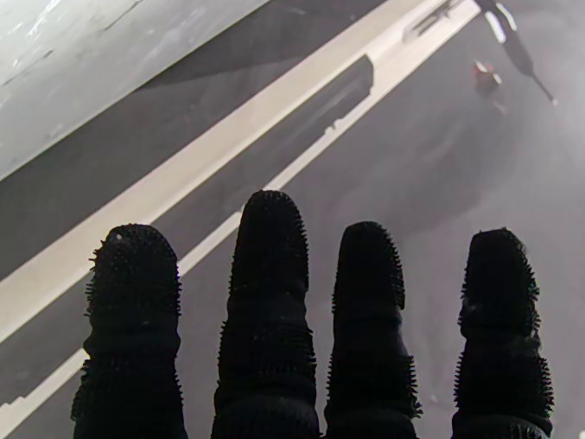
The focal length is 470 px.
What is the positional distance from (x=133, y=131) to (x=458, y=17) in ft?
1.740

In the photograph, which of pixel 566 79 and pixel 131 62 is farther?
pixel 566 79

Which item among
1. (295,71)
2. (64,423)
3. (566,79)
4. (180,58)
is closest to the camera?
(64,423)

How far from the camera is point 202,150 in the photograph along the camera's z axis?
0.545 m

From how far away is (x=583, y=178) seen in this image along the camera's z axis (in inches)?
30.28

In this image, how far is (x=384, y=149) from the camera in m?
0.637

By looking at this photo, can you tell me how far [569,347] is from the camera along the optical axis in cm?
68.9

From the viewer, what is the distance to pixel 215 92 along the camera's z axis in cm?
56.5

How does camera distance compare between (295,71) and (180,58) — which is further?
(295,71)

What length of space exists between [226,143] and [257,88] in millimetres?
84

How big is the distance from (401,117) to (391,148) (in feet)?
0.173

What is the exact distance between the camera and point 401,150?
2.120 ft

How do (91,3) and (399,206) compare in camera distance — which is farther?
(399,206)

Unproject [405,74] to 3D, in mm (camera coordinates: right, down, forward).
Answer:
(166, -211, 673)

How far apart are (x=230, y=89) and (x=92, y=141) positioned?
0.528ft

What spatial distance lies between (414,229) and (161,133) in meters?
0.336

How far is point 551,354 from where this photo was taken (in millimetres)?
673

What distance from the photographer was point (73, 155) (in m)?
0.490

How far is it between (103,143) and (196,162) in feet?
0.299

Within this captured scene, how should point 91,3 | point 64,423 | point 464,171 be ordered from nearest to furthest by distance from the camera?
point 91,3 < point 64,423 < point 464,171

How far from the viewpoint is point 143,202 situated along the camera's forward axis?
0.508m

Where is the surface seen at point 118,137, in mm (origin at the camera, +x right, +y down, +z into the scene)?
(-171, -82, 510)

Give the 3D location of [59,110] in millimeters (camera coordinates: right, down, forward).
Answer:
(-195, -93, 438)
